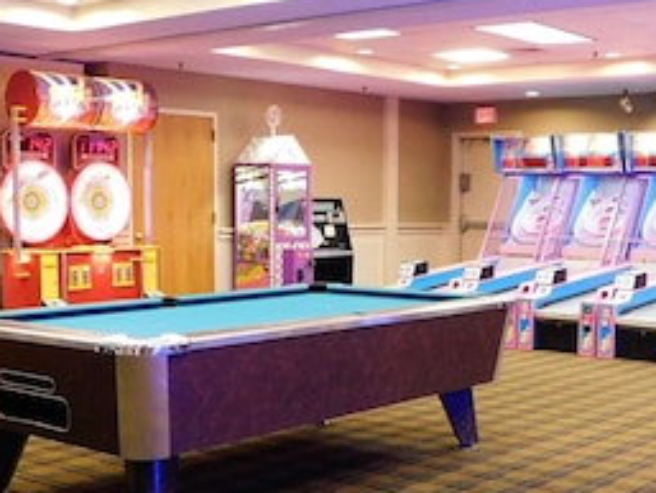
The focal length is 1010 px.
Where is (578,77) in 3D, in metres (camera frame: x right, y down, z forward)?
(2.71, -1.83, 10.91)

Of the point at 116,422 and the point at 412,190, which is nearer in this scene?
the point at 116,422

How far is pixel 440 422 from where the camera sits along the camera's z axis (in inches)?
241

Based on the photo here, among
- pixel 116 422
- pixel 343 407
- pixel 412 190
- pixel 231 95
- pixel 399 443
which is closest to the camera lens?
pixel 116 422

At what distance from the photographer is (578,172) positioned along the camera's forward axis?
10.3m

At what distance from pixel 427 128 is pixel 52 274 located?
664 centimetres

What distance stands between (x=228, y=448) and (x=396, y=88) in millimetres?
7176

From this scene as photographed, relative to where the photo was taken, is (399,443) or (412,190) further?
(412,190)

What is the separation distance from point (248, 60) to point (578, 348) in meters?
4.04

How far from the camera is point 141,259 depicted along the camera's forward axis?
29.2 ft

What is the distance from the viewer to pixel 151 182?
9.77 m

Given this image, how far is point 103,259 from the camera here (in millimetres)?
8586

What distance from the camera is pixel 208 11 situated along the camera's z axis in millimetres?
6918

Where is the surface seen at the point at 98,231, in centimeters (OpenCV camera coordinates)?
(-196, -13, 861)

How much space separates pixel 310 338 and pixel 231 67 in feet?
20.5

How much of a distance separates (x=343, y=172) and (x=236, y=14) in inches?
214

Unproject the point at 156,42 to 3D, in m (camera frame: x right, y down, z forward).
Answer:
(-1.40, -1.68, 8.22)

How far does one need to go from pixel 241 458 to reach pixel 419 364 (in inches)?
43.4

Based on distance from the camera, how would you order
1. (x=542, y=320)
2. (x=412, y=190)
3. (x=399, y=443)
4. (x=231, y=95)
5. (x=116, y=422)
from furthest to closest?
1. (x=412, y=190)
2. (x=231, y=95)
3. (x=542, y=320)
4. (x=399, y=443)
5. (x=116, y=422)

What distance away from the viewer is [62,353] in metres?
3.93

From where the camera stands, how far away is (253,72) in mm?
10507

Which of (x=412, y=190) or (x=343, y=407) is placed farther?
(x=412, y=190)

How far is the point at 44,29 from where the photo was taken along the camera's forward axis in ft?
25.2
